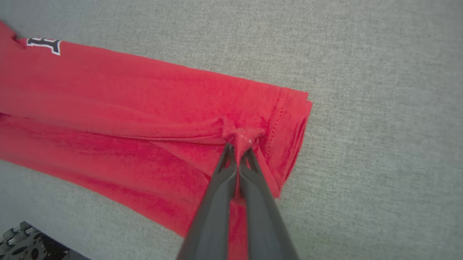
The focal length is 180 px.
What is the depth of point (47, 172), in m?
0.16
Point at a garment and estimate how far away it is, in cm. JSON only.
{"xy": [121, 121], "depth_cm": 14.0}
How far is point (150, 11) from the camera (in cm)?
16.3
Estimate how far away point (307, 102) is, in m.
0.12
